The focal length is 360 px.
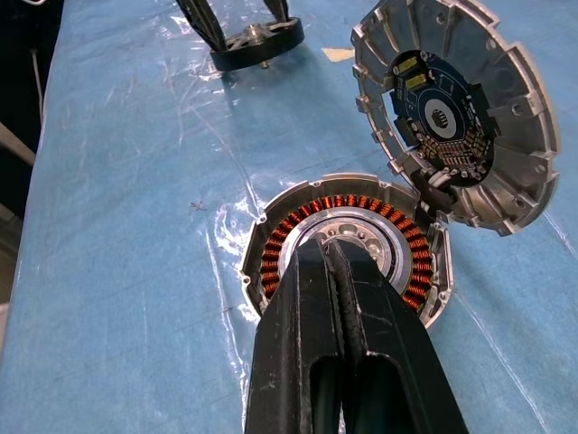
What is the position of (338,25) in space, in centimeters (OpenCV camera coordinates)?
(5.2, -18.6, 34.1)

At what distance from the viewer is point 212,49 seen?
28.4cm

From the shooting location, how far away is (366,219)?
6.63 inches

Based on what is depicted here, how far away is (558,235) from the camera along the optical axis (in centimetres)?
17.9

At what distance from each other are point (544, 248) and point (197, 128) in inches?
9.46

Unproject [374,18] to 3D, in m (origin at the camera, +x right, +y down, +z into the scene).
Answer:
(0.029, -0.066, 0.116)

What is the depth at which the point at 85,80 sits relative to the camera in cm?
36.8

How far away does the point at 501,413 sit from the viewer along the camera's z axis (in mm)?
140

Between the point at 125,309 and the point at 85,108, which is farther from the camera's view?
the point at 85,108

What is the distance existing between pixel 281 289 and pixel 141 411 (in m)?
0.130

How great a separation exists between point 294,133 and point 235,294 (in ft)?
0.417

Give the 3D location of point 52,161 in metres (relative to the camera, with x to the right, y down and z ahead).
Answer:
(-0.191, -0.048, 0.293)

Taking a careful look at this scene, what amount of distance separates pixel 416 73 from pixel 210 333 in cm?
14.7

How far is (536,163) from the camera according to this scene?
9.7cm

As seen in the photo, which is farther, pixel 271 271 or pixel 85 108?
pixel 85 108

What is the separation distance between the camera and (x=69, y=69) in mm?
392

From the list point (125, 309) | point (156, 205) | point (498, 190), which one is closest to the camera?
point (498, 190)

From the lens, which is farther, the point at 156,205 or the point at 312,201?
the point at 156,205

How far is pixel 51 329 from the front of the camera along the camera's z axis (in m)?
0.196

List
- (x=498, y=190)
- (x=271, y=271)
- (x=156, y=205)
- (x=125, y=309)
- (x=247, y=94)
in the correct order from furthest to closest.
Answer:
(x=247, y=94) > (x=156, y=205) > (x=125, y=309) > (x=271, y=271) > (x=498, y=190)

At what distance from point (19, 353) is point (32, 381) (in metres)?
0.021

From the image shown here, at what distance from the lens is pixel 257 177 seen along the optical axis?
0.781ft

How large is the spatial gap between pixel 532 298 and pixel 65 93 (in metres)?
0.423
